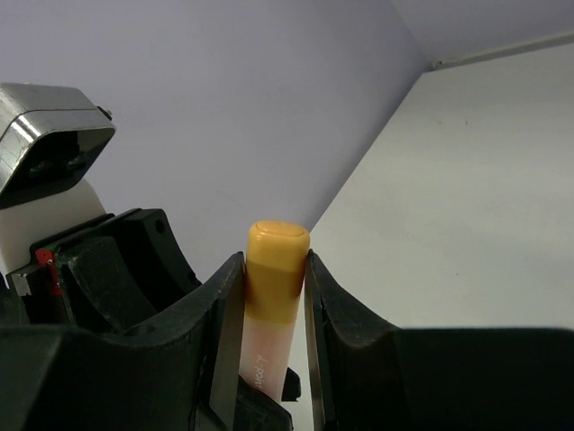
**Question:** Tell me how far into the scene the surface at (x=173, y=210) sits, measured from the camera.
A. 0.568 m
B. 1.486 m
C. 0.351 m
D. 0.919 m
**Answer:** A

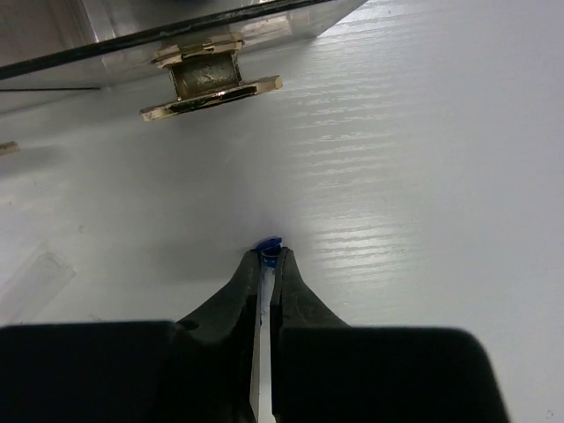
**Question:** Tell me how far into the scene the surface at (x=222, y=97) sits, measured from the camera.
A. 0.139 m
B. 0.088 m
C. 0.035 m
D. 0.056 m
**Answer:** B

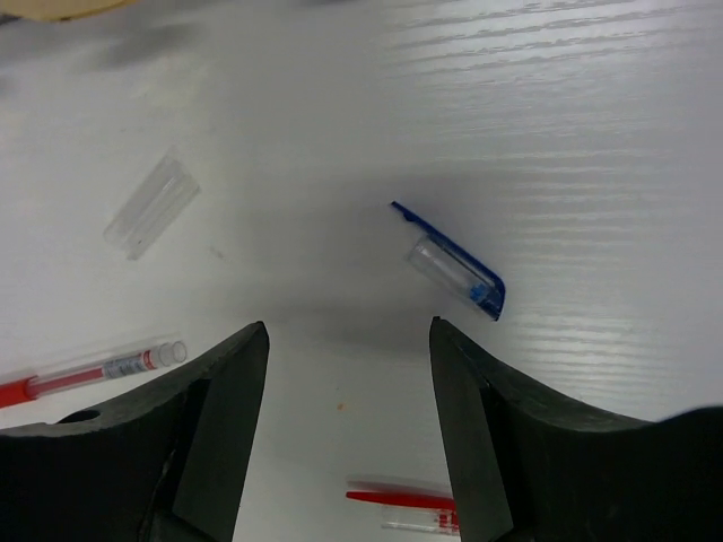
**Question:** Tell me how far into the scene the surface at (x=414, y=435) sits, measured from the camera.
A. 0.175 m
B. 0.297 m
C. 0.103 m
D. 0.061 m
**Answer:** A

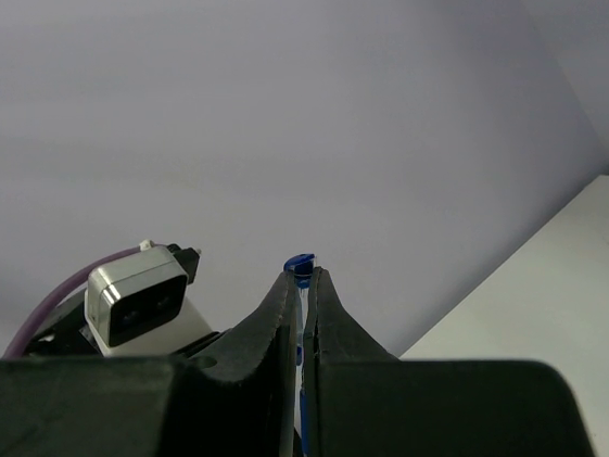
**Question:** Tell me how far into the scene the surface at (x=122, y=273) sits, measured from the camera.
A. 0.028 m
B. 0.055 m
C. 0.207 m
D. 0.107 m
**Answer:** C

